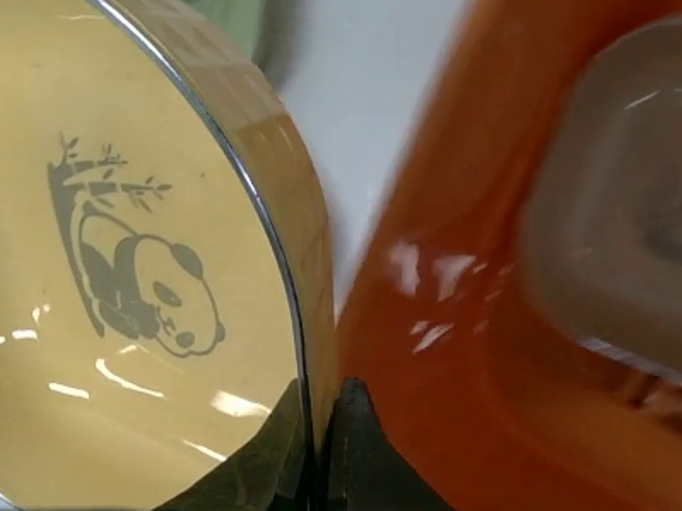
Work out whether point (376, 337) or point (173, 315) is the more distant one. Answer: It would be point (376, 337).
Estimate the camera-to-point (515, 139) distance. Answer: Point (515, 139) sits about 10.4 inches away.
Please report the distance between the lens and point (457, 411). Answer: Looks like 12.0 inches.
